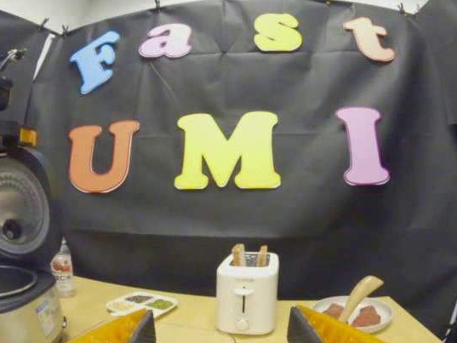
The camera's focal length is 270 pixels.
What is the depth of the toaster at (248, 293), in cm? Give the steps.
True size ≈ 11.8 cm
Edges: (216, 293), (277, 293)
Apparent size = 277 - 216 = 61 px
Depth = focal length × true size / apparent size = 270 × 11.8 / 61 = 52.2 cm
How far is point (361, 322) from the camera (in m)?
0.47
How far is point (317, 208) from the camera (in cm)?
80.9
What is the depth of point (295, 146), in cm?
83.4
